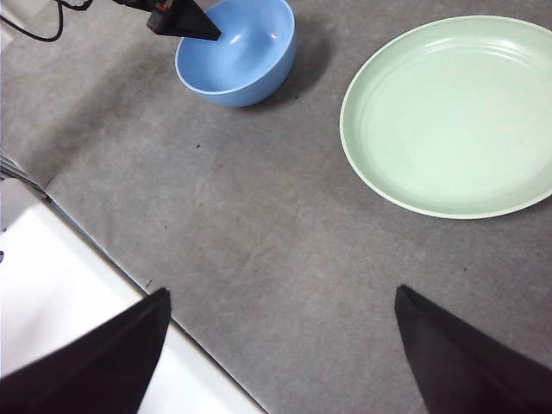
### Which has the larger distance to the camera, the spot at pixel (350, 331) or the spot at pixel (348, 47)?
The spot at pixel (348, 47).

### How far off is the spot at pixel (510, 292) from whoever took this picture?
282 millimetres.

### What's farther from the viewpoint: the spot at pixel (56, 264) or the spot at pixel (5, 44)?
The spot at pixel (5, 44).

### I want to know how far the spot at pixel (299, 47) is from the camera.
449 millimetres.

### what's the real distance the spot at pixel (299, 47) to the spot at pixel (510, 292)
331 millimetres.

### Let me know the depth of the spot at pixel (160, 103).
486 millimetres.

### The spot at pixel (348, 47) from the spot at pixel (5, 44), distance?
629 millimetres.

